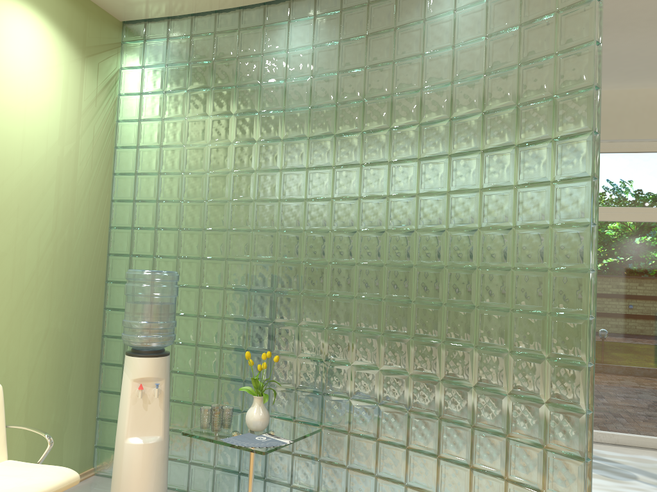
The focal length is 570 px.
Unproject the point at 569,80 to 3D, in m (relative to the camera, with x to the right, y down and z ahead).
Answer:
(1.08, -0.75, 2.56)

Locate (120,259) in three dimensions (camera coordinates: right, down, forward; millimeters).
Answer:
(-1518, 101, 4161)

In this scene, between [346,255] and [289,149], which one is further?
[289,149]

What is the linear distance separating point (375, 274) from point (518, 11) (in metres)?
1.57

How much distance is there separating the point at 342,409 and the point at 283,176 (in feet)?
4.96

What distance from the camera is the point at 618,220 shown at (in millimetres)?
5688

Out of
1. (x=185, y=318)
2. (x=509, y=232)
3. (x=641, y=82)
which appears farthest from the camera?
(x=641, y=82)

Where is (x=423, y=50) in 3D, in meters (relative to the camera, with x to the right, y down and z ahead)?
(0.53, -1.10, 3.21)

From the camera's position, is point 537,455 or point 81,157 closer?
point 537,455

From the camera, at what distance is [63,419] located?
3.82m

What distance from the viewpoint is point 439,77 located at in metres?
3.13

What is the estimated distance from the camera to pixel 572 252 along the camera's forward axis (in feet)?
8.18

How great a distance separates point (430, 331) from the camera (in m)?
3.06

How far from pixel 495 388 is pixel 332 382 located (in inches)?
41.3

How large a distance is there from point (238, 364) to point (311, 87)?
1.88 meters

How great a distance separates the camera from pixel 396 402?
3174 mm

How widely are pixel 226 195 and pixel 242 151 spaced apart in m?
0.32

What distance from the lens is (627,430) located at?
5572mm

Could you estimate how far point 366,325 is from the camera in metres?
3.33

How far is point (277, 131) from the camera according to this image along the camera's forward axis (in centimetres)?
376

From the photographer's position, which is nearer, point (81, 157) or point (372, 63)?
point (372, 63)

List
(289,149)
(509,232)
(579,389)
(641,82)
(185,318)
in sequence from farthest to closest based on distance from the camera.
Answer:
(641,82), (185,318), (289,149), (509,232), (579,389)

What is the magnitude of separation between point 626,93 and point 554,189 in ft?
12.5
